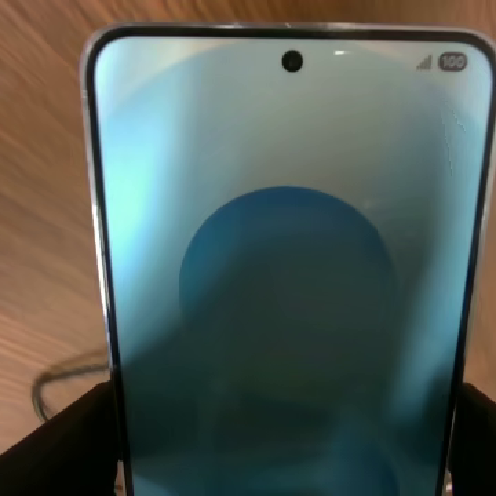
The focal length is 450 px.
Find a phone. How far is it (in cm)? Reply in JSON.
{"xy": [294, 139], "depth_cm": 6.8}
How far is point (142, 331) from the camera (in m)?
0.081
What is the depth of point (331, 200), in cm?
7.2
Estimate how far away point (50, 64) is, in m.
0.115
